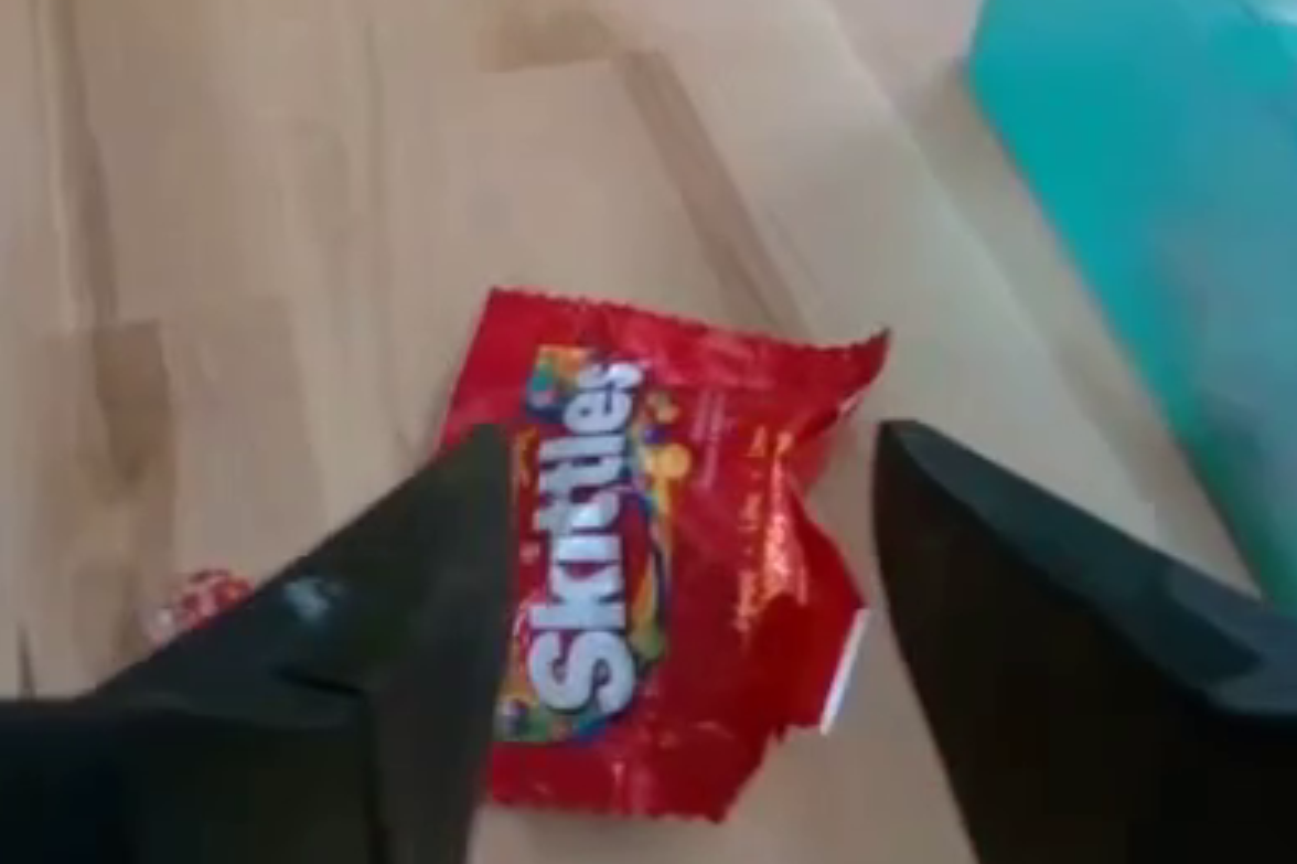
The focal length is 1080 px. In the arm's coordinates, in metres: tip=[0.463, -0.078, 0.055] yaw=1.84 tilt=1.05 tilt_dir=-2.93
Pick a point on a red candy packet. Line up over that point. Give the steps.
Red candy packet: pixel (686, 597)
Going straight down, the gripper lands at: (664, 665)
Error right in the picture ≈ 0.003 m
Error up in the picture ≈ 0.010 m
Picture right, in the arm's axes = (cos(yaw), sin(yaw)) = (cos(1.84), sin(1.84)) = (-0.266, 0.964)
Picture up, in the arm's axes = (-sin(yaw), cos(yaw)) = (-0.964, -0.266)
Move = error right × picture right + error up × picture up = 0.003 × (-0.266, 0.964) + 0.010 × (-0.964, -0.266) = (-0.010, 0.000) m
Goal = tip + move = (0.463, -0.078) + (-0.010, 0.000) = (0.453, -0.078) m
Distance to move = √((-0.010)² + 0.000²) = 0.010 m
Already lined up (within 0.02 m)? 0.010 < 0.02, so yes
